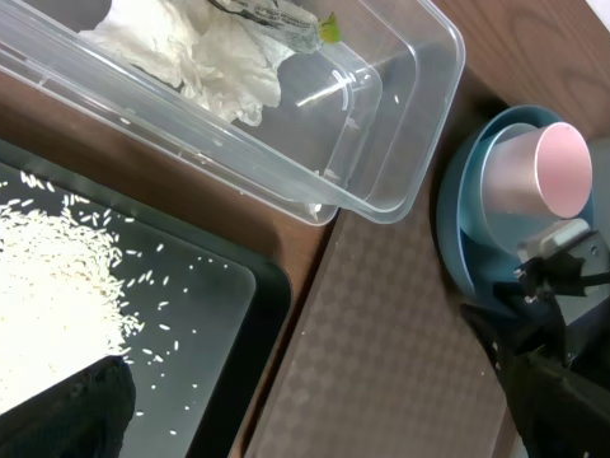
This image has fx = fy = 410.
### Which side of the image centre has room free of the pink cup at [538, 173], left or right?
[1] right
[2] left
[2]

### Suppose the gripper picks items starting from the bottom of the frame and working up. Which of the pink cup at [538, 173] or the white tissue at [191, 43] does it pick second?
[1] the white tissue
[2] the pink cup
[1]

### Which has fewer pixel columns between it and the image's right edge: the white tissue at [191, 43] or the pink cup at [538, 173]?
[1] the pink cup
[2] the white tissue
[1]

